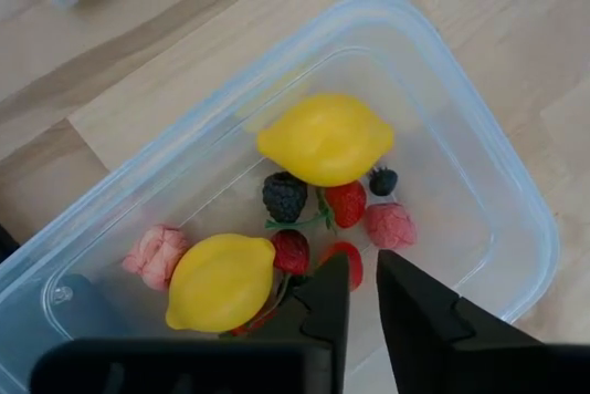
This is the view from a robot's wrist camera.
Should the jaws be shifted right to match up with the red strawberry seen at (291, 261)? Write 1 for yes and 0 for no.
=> 0
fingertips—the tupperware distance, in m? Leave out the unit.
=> 0.129
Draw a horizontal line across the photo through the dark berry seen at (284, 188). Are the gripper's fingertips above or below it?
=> below
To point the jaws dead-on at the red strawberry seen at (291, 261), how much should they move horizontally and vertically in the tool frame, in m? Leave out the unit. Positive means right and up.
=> [-0.025, -0.034]
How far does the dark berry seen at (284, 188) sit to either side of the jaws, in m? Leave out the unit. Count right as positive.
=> -0.028
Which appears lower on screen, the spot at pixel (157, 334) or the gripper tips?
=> the spot at pixel (157, 334)
